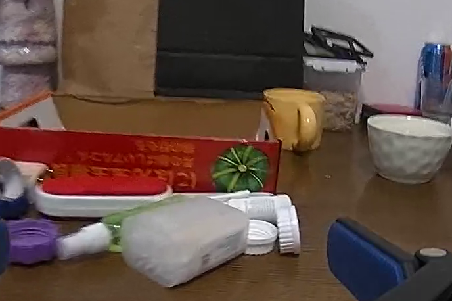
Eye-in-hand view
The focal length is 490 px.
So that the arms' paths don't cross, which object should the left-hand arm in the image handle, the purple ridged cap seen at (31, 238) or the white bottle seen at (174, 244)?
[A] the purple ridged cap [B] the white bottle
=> A
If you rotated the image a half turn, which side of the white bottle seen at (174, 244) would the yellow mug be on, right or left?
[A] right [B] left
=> B
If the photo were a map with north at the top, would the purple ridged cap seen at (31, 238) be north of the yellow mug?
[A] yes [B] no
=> B
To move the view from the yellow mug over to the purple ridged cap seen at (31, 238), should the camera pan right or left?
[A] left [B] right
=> A
